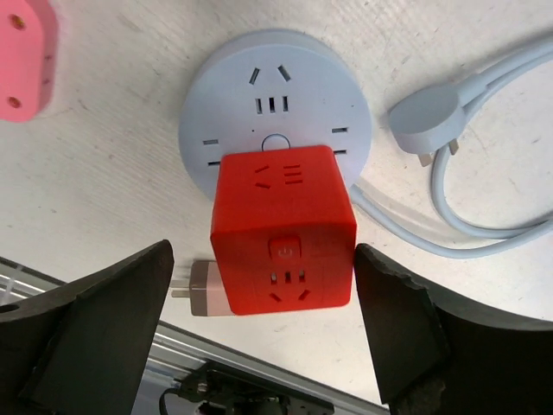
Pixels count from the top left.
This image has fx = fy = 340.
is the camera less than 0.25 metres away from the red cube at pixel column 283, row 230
yes

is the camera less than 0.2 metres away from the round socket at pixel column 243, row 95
yes

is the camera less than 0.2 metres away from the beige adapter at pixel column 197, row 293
no

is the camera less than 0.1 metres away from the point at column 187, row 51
no

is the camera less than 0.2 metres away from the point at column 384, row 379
yes

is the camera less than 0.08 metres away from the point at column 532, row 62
no

